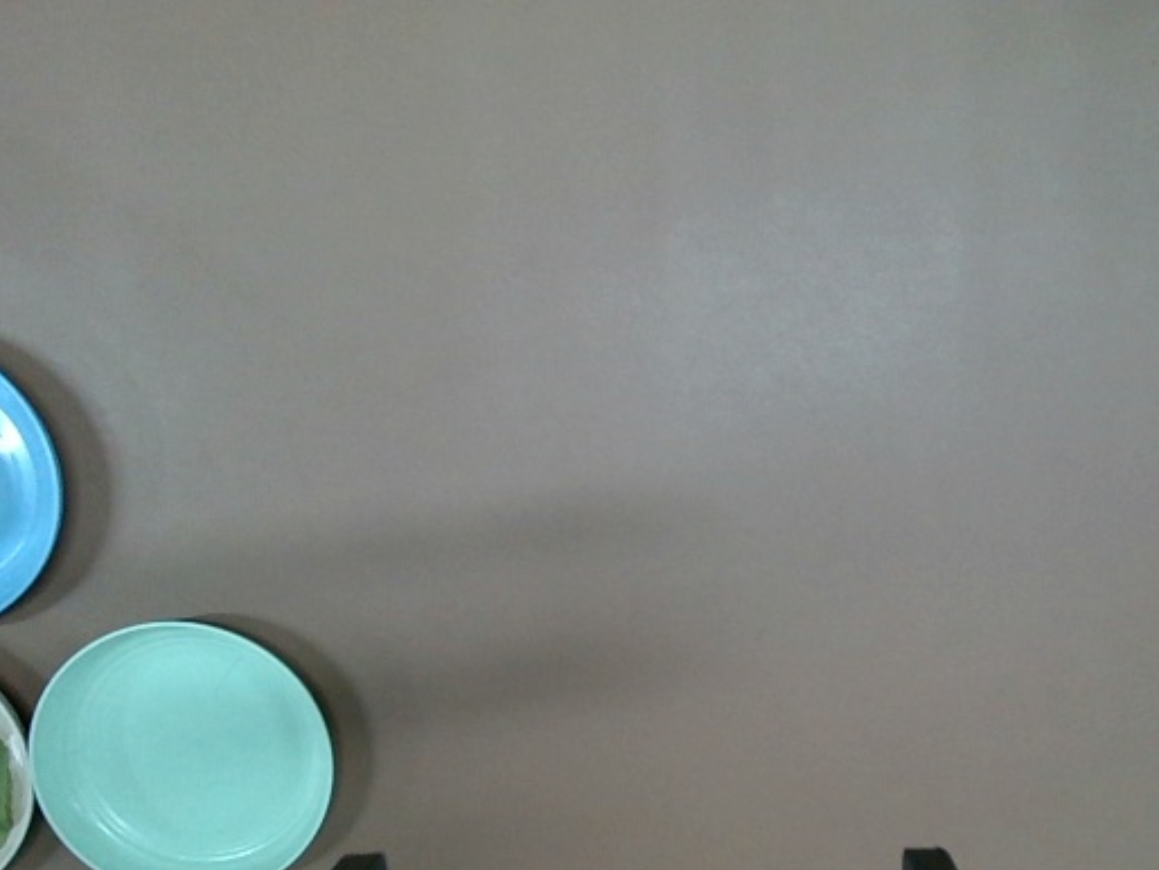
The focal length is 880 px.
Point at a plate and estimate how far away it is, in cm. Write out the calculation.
Pixel: (183, 765)
Endpoints: (32, 760), (332, 760)
Size in pixels = 332 - 32 = 300 px
Actual size ≈ 19.4 cm
Distance = focal length · actual size / size in pixels = 880 · 19.4 / 300 = 56.9 cm
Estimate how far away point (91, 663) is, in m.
0.575
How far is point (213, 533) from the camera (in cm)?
58.0
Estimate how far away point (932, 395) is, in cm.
58.6
